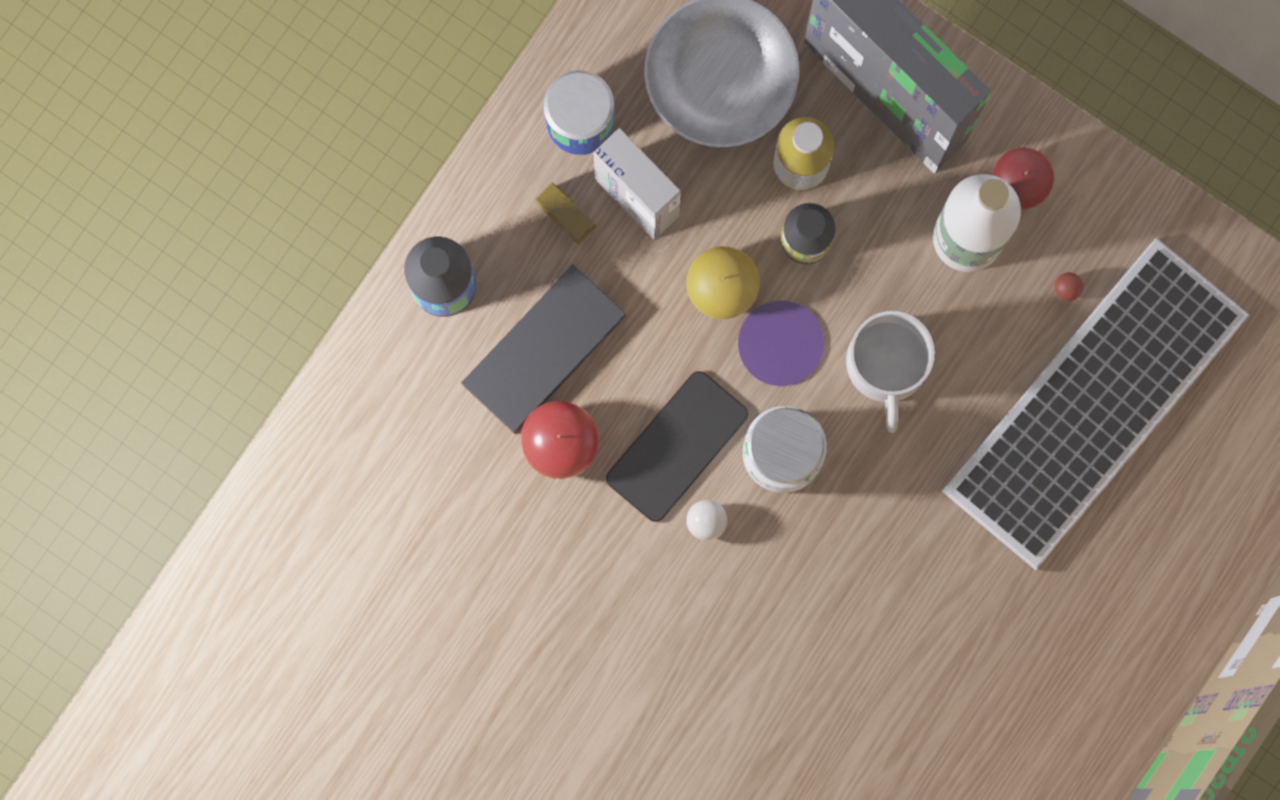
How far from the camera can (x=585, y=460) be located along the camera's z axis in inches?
156.72

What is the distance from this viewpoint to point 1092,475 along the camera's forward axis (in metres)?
4.02

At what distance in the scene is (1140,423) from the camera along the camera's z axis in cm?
402.5

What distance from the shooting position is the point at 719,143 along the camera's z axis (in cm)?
403.2

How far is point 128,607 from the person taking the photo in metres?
4.64

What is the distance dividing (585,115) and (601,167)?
66 mm

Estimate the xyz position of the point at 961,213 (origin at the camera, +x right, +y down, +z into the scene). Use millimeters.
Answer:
(329, -191, 3850)

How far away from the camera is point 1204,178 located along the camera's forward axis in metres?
4.70

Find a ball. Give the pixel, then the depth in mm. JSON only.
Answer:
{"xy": [1069, 286], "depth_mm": 4026}

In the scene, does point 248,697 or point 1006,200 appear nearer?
point 1006,200

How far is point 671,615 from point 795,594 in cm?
13.4

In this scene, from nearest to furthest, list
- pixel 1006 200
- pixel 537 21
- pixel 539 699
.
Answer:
pixel 1006 200, pixel 539 699, pixel 537 21

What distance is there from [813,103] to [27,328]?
114.7cm

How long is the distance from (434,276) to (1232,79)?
1.29m

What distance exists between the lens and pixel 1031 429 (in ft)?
13.21

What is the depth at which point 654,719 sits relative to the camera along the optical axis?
157.92 inches

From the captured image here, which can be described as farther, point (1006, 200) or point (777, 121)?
point (777, 121)

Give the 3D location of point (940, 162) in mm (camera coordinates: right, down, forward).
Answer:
(320, -253, 4010)
